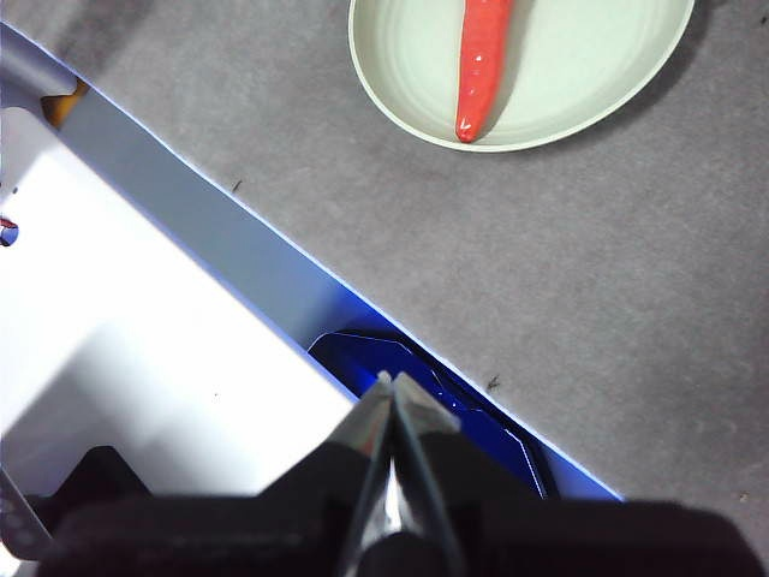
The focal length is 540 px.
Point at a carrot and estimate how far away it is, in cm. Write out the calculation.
Position in the image: (483, 61)
Opposite edges: (459, 68), (501, 73)
Size in pixels = √((501 − 459)² + (73 − 68)²) = 42 px
Actual size ≈ 2.5 cm
Depth = focal length × actual size / size in pixels = 540 × 2.5 / 42 = 32.1 cm
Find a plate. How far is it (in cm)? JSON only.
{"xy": [565, 61], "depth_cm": 32.3}
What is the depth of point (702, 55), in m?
0.30
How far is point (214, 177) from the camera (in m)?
0.38
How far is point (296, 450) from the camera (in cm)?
32.2
